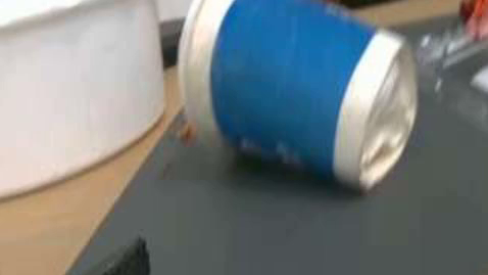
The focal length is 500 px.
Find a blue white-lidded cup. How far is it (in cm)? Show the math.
Location: (294, 88)
Edge pixels: (182, 36), (417, 109)
Apparent span = √((417 − 182)² + (109 − 36)²) = 246 px
Physical span ≈ 13.3 cm
Distance = focal length × physical span / apparent span = 500 × 13.3 / 246 = 27.0 cm
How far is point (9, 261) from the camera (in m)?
0.27
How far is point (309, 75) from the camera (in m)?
0.24
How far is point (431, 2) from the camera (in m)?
0.61
